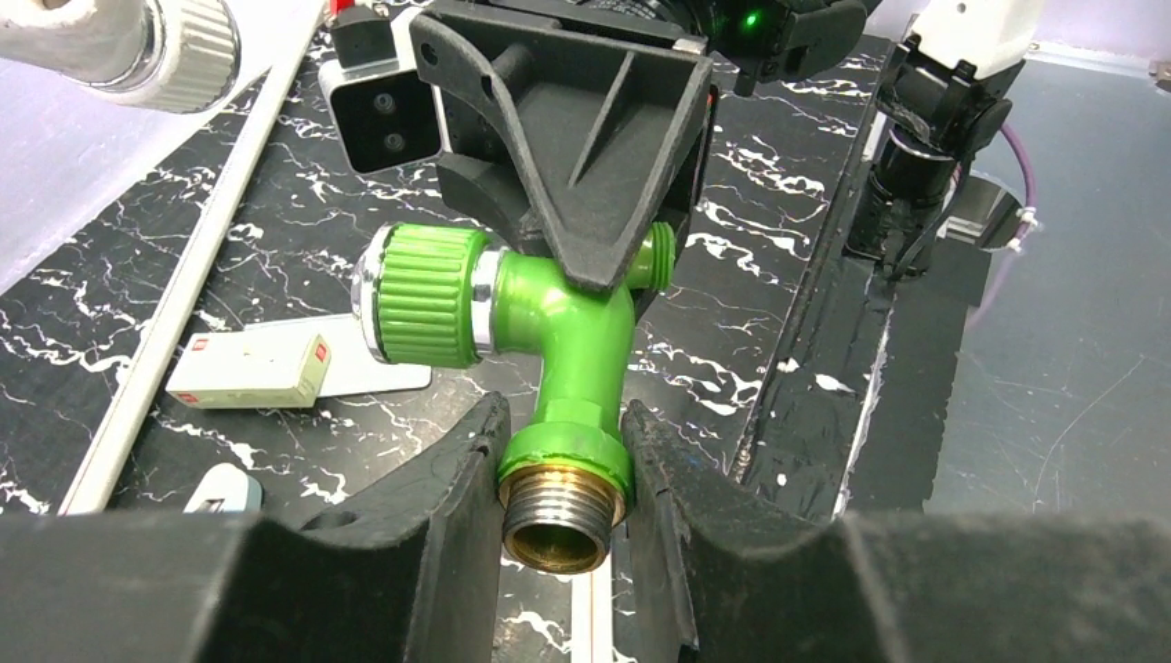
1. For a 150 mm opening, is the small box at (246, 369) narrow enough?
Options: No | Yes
Yes
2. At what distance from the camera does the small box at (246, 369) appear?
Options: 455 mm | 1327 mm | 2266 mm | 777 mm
455 mm
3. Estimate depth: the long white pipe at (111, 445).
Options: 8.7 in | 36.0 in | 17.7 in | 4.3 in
17.7 in
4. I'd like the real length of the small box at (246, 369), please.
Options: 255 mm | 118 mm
118 mm
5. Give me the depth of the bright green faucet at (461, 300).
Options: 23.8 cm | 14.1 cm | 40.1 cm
14.1 cm
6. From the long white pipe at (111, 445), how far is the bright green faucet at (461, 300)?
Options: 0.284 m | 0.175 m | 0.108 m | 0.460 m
0.460 m
